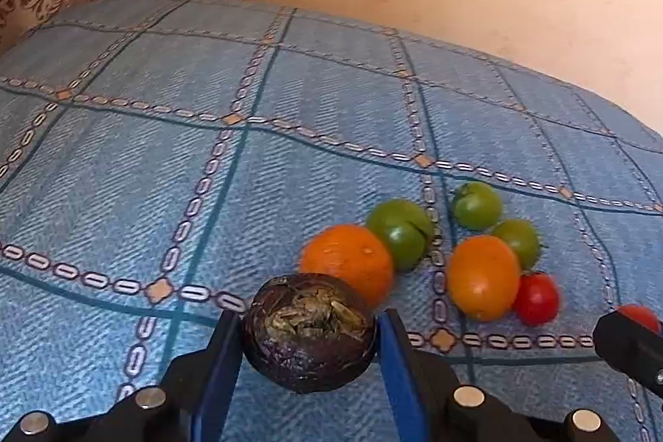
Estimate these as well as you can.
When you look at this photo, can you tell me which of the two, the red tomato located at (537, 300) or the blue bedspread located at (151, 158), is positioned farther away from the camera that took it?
That would be the blue bedspread.
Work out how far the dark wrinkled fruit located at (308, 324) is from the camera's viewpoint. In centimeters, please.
Looks like 10.8 cm.
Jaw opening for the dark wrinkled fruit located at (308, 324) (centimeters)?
roughly 3.8 cm
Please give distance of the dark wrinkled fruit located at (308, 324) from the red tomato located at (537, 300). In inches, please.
I'd say 5.1 in.
